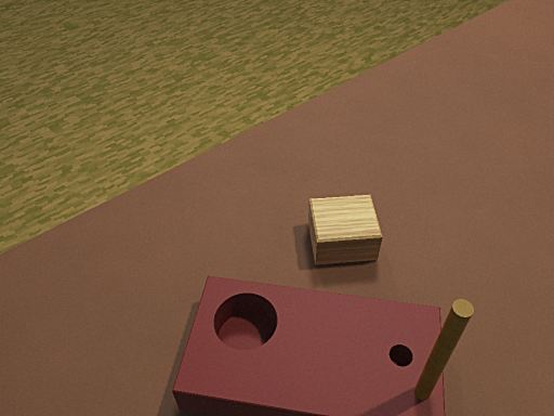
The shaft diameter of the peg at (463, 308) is 0.7 cm.
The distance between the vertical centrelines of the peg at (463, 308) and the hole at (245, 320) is 8.3 cm.
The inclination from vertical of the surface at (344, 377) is 90°.
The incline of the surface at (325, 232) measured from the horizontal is 0°.
